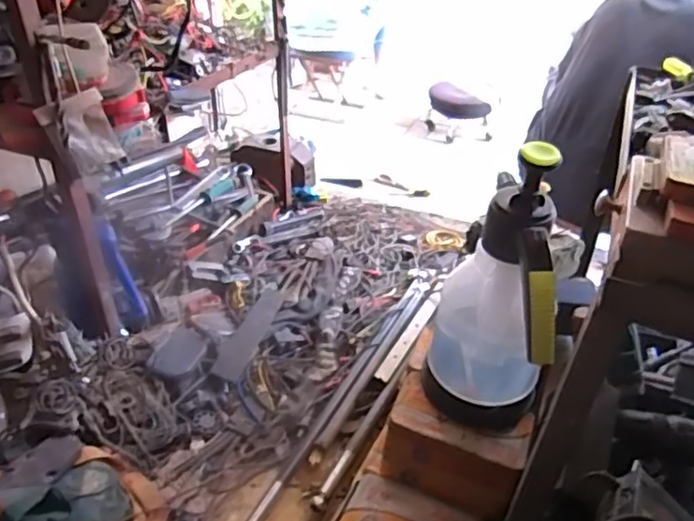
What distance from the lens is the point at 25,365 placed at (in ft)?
2.861

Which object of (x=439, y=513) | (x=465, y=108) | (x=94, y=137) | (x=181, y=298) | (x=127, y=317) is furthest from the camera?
(x=465, y=108)

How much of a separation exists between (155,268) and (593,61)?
114.3cm

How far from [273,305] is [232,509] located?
1.280 feet

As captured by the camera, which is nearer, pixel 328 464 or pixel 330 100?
pixel 328 464

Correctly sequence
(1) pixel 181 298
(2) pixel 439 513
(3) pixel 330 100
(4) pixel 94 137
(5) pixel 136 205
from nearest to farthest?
(2) pixel 439 513 < (4) pixel 94 137 < (1) pixel 181 298 < (5) pixel 136 205 < (3) pixel 330 100

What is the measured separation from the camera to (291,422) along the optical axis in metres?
0.950

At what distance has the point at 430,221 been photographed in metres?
1.448

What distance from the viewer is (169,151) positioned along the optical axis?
1373 millimetres

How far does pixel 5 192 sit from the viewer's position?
3.741 feet

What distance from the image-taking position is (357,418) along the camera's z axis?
968 mm

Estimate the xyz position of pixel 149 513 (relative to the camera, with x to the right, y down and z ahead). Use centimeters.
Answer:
(-26.6, 34.1, 82.2)

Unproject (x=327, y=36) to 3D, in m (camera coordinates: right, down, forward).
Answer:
(-0.080, -0.929, 2.494)

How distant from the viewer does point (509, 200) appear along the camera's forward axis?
1.977 ft

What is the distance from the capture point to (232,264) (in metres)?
1.200

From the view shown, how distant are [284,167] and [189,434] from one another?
0.715 meters

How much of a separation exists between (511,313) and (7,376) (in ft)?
2.278

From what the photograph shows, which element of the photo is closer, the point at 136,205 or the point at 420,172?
the point at 136,205

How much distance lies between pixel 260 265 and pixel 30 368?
470 mm

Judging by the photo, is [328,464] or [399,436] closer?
[399,436]

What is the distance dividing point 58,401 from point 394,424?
1.454 ft

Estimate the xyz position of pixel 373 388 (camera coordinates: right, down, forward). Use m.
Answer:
(0.044, 0.213, 0.999)

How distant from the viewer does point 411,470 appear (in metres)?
0.757
